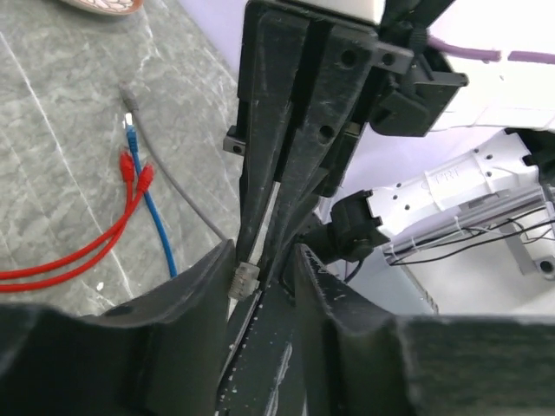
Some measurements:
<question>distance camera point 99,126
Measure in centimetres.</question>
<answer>about 38.3 cm</answer>
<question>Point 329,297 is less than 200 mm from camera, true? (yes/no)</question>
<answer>yes</answer>
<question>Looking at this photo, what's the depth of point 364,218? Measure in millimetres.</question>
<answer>about 475 mm</answer>
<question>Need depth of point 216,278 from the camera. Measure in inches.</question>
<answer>about 4.4 in</answer>
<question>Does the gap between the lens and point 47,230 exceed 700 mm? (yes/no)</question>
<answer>no</answer>
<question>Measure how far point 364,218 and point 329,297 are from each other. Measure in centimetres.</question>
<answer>about 40.4 cm</answer>
